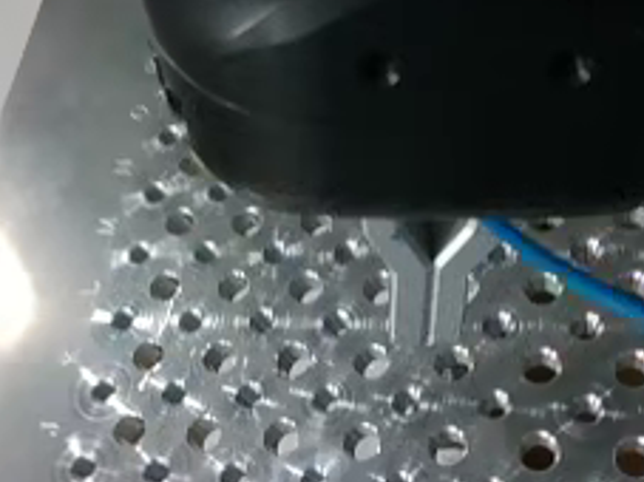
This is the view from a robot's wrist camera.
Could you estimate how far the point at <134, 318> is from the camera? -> Approximately 23.3 centimetres
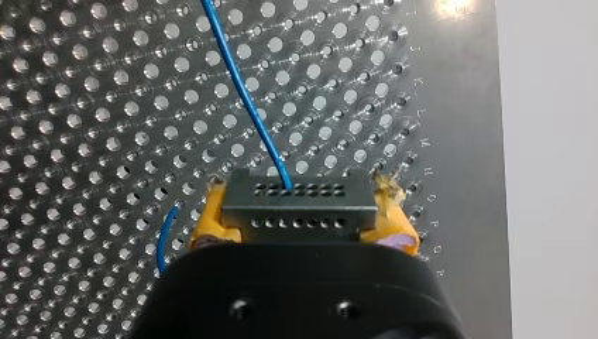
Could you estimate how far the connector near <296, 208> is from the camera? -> Approximately 12.0 centimetres
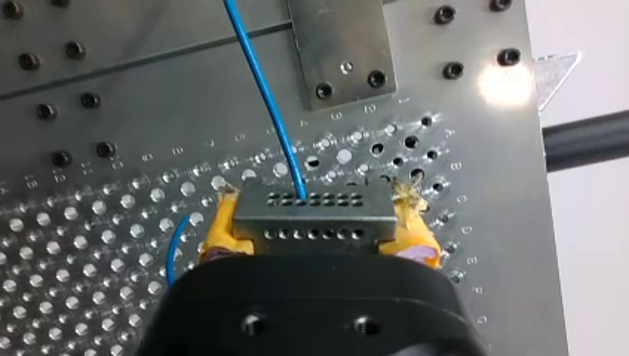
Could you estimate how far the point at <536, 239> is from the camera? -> Approximately 26.7 centimetres
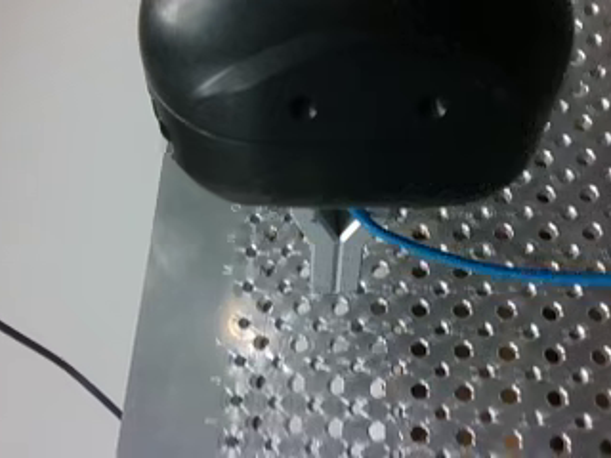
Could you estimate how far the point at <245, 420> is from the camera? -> Approximately 28.8 centimetres
